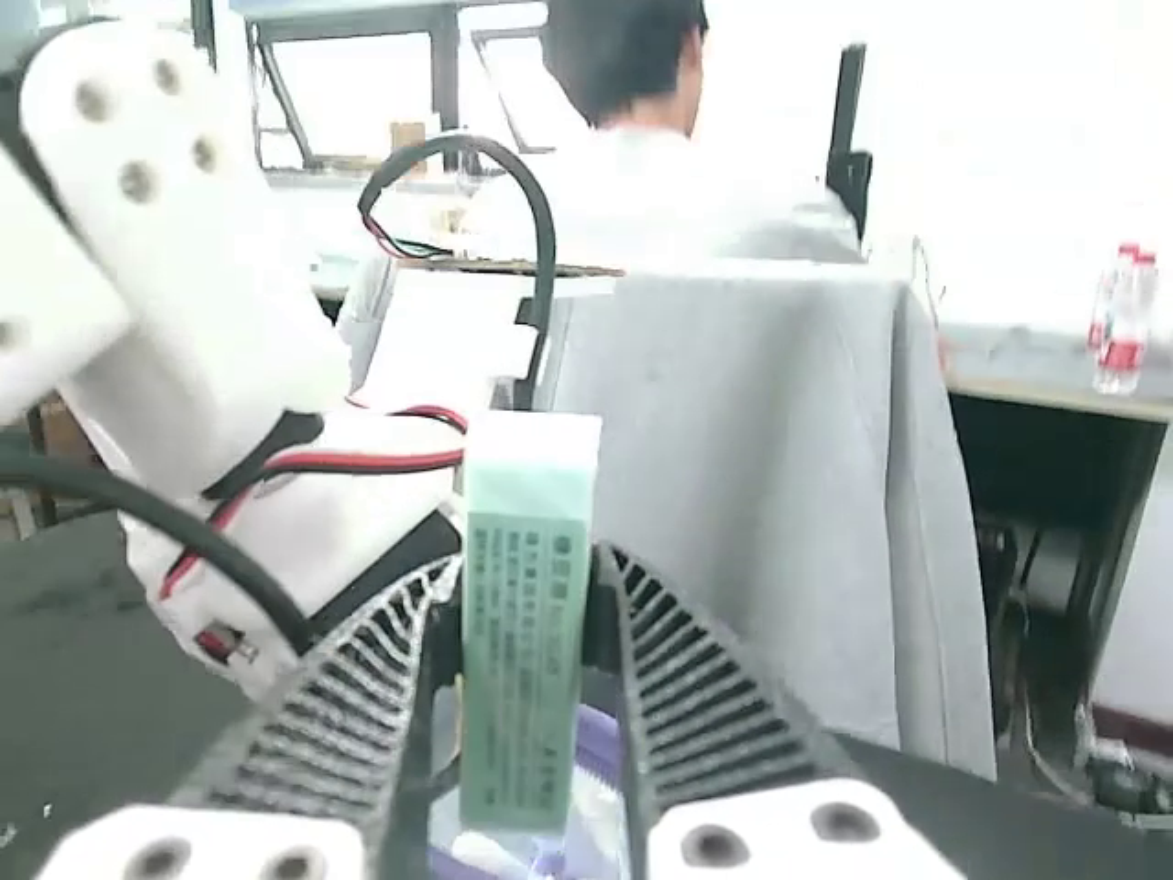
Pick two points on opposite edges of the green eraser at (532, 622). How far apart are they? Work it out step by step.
True span ~ 1.8 cm
Edge pixels: (462, 618), (583, 626)
Span in the image = sqrt((583 - 462)**2 + (626 - 618)**2) = 121 px
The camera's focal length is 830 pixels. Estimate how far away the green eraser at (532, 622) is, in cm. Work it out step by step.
Distance from the camera = focal length * true span / span in the image = 830 * 1.8 / 121 = 12.3 cm
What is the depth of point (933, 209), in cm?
188.8
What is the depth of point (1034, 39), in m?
1.728
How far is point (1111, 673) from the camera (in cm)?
161.6
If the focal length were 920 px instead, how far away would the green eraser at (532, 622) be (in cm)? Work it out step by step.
Distance from the camera = focal length * true span / span in the image = 920 * 1.8 / 121 = 13.7 cm
